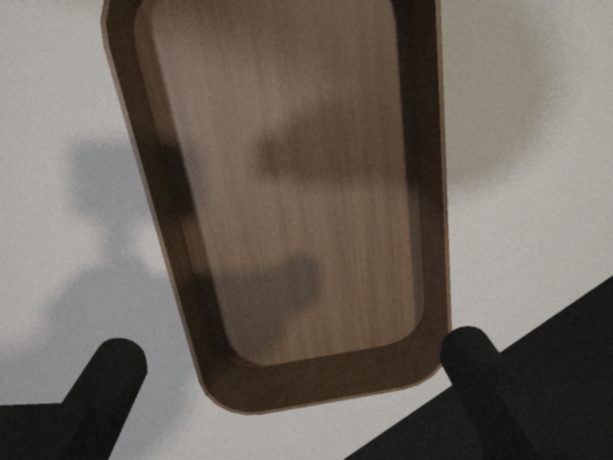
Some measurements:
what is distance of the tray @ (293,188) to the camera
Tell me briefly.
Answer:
That's 0.266 m.
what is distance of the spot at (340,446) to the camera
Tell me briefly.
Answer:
That's 0.342 m.
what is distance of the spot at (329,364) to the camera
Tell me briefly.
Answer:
That's 0.299 m.
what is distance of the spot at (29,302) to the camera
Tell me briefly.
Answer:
That's 0.281 m.
